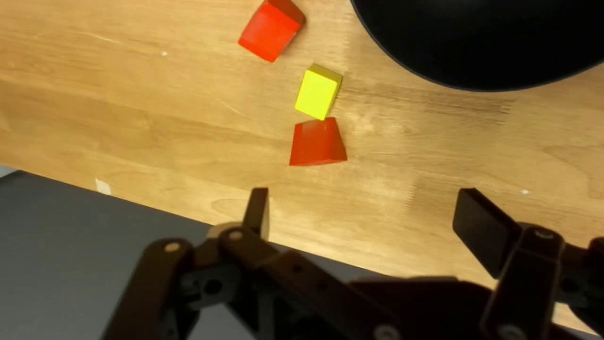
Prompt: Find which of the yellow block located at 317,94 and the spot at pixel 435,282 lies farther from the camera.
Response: the yellow block located at 317,94

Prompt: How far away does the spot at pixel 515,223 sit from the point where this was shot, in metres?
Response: around 0.129 m

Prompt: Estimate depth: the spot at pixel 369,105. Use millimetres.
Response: around 297 mm

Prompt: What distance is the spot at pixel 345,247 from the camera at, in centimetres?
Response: around 39.2 cm

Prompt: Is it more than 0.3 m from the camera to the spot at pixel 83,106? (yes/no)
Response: yes

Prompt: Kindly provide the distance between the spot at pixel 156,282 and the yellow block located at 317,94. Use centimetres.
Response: around 22.1 cm

